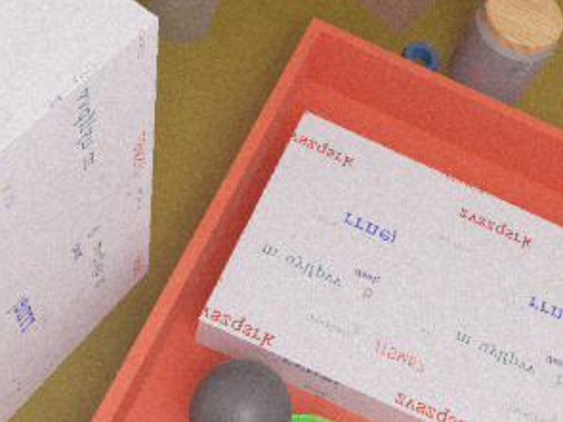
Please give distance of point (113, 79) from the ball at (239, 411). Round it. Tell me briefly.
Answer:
0.24 metres
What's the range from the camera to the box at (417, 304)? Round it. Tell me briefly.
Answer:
0.62 metres.
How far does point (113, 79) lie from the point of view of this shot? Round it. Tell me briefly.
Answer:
It's roughly 0.39 metres from the lens.
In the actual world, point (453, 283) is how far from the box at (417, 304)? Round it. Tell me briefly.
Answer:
roughly 0.03 metres
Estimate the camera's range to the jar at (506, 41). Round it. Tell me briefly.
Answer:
It's about 0.69 metres away.
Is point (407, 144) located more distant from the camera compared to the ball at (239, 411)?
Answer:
Yes
